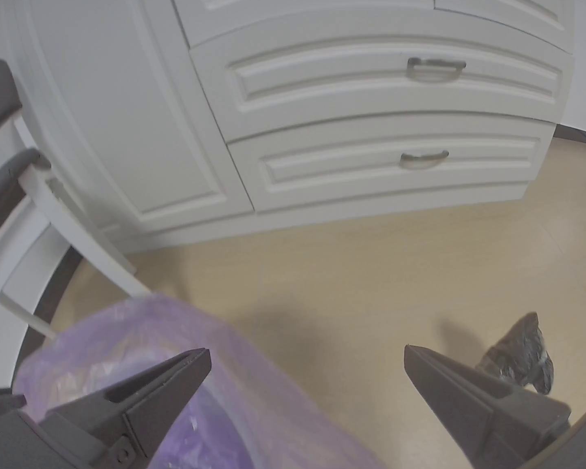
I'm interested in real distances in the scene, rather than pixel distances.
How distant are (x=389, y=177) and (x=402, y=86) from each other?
7.59 inches

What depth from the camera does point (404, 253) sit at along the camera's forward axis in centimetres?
43.2

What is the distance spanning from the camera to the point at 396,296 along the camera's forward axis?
372 mm

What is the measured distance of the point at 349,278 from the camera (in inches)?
16.79

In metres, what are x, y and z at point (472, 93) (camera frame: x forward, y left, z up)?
(0.273, -0.329, 0.269)

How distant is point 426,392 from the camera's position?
0.066m

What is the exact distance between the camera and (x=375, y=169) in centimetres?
42.8

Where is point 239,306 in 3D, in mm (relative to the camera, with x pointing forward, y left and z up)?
(441, 119, -156)

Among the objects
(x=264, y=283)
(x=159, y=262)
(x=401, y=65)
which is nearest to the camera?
(x=401, y=65)

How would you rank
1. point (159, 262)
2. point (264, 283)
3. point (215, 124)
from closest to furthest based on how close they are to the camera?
point (215, 124) < point (264, 283) < point (159, 262)

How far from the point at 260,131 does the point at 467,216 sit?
543 mm

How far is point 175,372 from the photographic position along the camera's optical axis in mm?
62

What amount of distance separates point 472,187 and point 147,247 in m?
1.005

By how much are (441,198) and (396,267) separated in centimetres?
23.9

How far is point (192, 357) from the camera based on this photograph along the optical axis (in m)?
0.076

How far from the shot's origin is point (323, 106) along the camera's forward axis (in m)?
0.335

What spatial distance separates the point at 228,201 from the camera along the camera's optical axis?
19.72 inches

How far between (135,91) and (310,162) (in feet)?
1.238

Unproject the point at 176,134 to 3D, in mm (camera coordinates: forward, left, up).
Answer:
(375, 236, 202)

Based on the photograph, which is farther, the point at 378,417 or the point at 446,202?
the point at 446,202

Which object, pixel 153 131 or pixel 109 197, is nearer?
pixel 153 131

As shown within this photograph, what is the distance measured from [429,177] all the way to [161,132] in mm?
590

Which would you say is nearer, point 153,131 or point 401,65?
point 401,65
